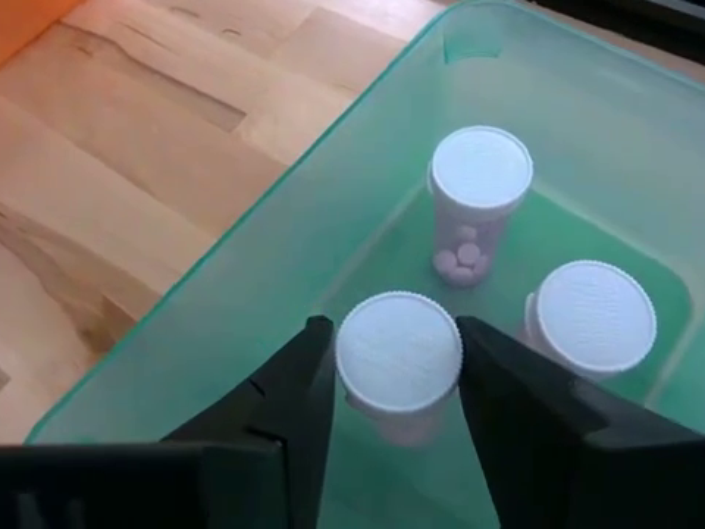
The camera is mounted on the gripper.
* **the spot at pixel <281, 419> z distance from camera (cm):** 6
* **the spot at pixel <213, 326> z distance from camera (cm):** 18
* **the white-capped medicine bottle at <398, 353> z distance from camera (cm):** 10
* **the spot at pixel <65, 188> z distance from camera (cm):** 21
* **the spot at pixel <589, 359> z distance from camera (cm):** 10
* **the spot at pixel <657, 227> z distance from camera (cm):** 17
